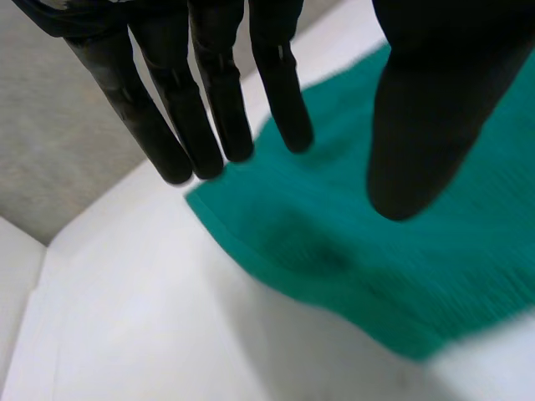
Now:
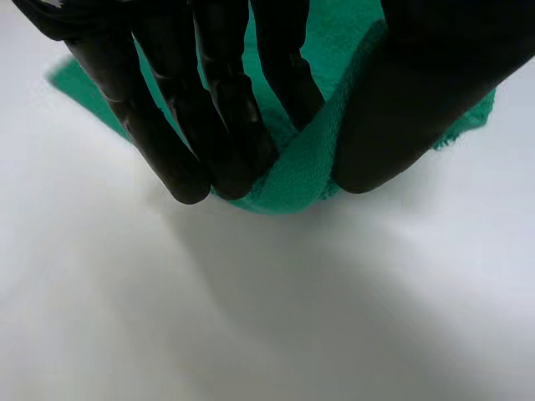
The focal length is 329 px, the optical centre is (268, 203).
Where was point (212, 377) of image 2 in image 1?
out of view
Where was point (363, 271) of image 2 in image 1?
out of view
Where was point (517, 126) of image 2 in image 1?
out of view
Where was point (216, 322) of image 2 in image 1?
out of view
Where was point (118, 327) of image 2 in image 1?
out of view
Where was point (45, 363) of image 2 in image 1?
out of view
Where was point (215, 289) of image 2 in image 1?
out of view
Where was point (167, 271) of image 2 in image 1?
out of view
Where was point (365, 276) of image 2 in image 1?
out of view
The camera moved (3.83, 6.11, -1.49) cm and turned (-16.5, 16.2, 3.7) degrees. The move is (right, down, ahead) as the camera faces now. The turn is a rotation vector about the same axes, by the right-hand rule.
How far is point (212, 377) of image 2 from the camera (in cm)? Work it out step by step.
Same point in image 1: out of view, so can't triangulate
Depth ~ 15.9 cm
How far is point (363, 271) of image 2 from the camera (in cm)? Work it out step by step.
Same point in image 1: out of view, so can't triangulate
Depth ~ 16.3 cm
